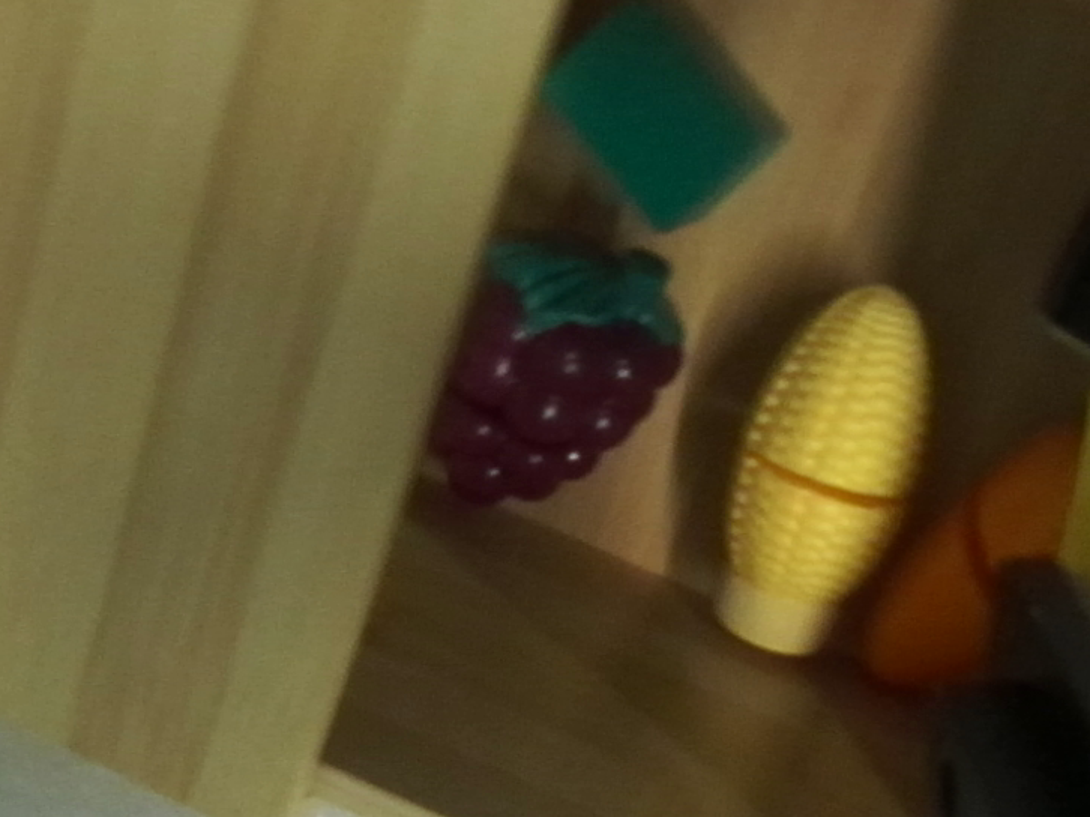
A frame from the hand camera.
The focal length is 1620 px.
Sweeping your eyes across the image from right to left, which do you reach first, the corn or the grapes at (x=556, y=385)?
the corn
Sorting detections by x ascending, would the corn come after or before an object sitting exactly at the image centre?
after
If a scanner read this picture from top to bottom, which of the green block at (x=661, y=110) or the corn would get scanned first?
the green block
